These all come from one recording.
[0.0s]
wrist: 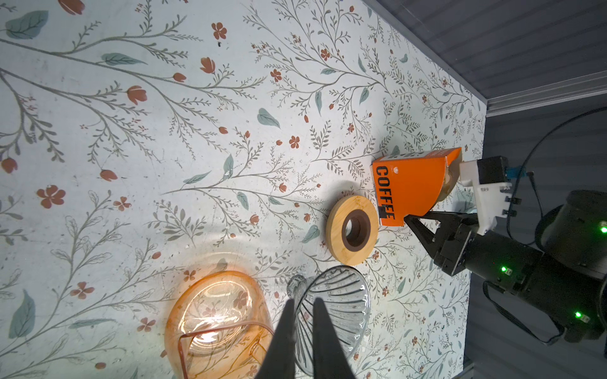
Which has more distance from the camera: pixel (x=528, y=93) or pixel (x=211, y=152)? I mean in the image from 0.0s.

pixel (x=528, y=93)

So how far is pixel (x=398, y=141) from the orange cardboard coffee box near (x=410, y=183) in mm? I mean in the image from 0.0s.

115

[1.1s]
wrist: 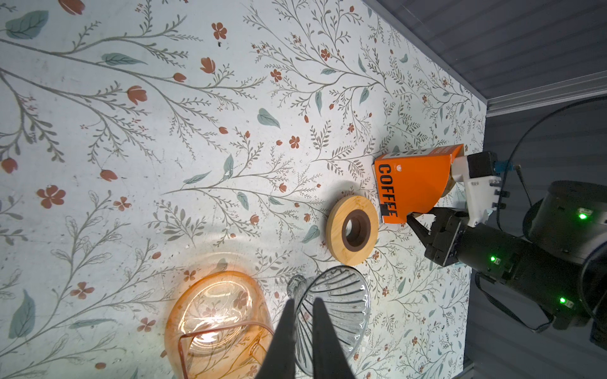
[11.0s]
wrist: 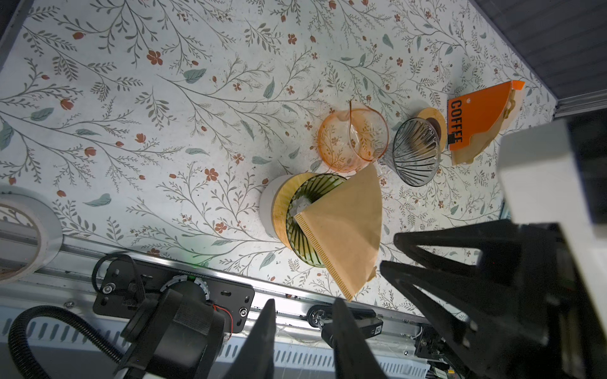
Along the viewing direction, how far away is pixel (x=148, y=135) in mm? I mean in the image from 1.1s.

207

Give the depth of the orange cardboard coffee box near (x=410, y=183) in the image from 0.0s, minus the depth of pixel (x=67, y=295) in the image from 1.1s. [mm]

143

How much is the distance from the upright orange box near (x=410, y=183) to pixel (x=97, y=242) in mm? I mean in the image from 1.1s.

378

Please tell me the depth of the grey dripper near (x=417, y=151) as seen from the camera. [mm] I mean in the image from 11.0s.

404

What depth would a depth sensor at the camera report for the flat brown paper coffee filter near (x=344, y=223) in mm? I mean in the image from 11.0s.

225

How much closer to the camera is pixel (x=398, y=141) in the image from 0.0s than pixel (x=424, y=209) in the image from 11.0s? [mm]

84

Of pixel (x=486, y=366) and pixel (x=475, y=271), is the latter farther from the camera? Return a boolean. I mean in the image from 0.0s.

False

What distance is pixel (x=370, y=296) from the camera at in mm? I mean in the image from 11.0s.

446

